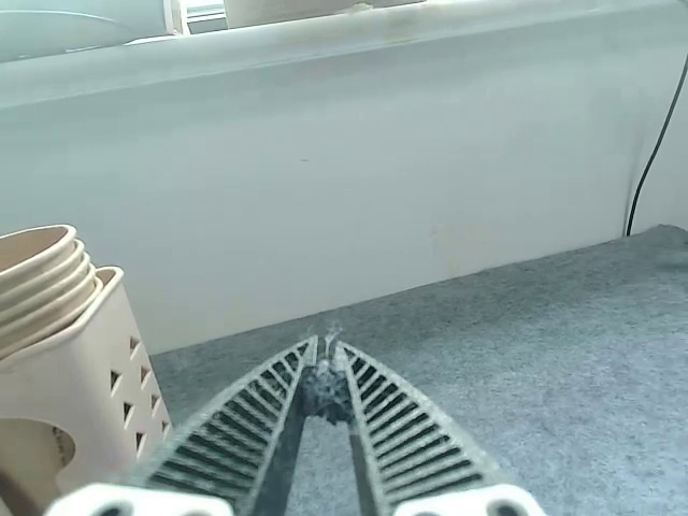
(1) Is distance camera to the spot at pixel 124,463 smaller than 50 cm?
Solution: yes
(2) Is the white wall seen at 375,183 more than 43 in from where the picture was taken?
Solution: no
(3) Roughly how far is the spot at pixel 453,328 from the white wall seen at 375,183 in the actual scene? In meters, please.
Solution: 0.155 m
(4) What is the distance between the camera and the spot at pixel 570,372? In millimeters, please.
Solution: 353 mm
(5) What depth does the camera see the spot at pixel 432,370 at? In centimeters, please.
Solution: 38.0 cm
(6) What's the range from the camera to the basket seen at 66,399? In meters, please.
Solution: 0.177 m
